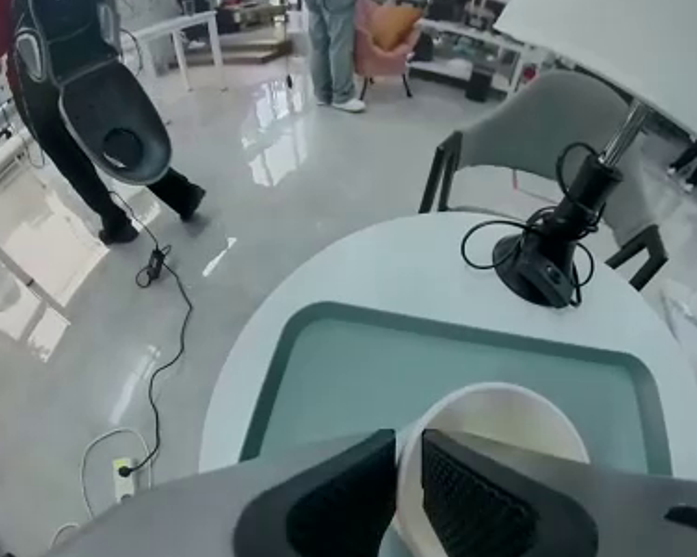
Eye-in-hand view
<question>Between the green mat at (352,379) and the grey chair at (552,136), what's the distance?</question>
<answer>My estimate is 68.1 cm.</answer>
<question>what depth is the green mat at (352,379) at</question>
<answer>Roughly 19.5 cm from the viewpoint.</answer>
<question>distance camera the grey chair at (552,136)</question>
<answer>Somewhere near 50.2 cm.</answer>
<question>Estimate the camera's range to pixel (588,190).</question>
<answer>Its depth is about 16.4 cm.</answer>
<question>Out of pixel (329,132) and pixel (147,203), which is closer in?</question>
<answer>Pixel (147,203) is closest.</answer>
<question>Depth to pixel (313,281), please.</question>
<answer>The depth is 24.5 cm.</answer>
